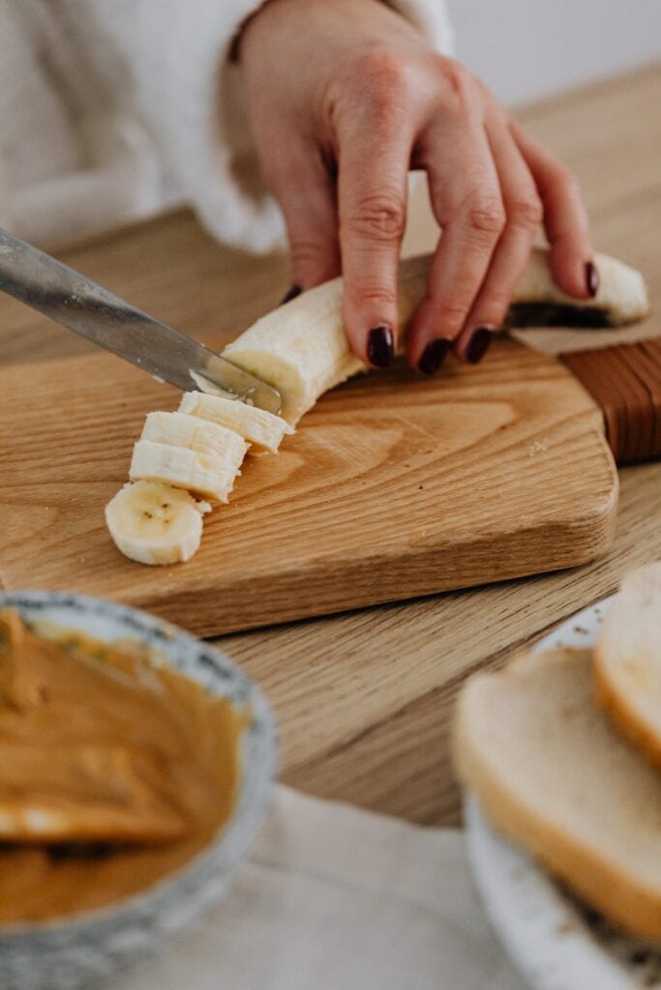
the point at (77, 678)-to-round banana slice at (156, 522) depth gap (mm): 86
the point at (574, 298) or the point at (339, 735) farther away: point at (574, 298)
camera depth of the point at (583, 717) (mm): 424
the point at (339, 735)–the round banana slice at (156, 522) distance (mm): 90
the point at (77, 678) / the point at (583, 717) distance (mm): 130
